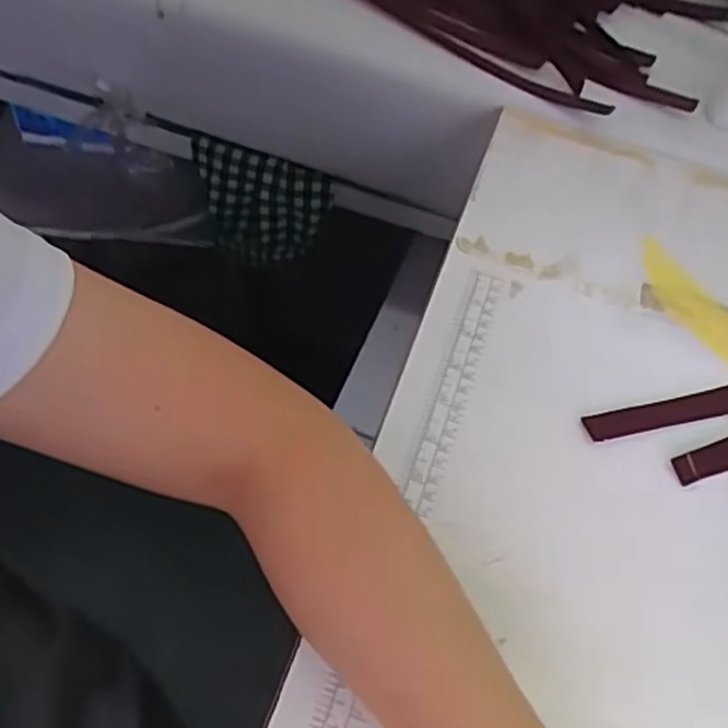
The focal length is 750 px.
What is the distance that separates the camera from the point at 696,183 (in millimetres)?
540

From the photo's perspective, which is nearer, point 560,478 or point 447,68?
point 560,478

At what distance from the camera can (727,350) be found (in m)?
0.464

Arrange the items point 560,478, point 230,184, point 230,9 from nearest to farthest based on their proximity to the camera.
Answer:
point 560,478 → point 230,9 → point 230,184

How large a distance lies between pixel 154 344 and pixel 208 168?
17.65 inches

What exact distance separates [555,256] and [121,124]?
441 mm

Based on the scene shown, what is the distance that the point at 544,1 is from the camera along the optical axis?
62.7 centimetres

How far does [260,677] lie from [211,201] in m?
0.448

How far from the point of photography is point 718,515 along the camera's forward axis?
40.3 cm

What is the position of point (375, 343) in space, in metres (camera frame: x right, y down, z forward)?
(0.011, -0.020, 0.744)

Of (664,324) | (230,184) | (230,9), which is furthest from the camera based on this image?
(230,184)

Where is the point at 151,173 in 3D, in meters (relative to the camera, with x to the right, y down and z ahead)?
(-0.229, -0.206, 0.812)

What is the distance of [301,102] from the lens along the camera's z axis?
63.2 centimetres

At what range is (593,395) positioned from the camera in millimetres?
435

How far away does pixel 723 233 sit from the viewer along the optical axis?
20.32 inches

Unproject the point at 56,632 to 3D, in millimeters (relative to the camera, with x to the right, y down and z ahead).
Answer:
(-198, 173, 485)

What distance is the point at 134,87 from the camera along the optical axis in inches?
26.45

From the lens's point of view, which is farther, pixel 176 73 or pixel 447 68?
pixel 176 73

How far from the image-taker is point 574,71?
61.0 cm

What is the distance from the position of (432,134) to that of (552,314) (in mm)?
223

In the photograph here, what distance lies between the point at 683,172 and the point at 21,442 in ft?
1.548

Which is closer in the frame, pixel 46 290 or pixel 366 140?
pixel 46 290

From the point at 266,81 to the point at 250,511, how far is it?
16.35 inches
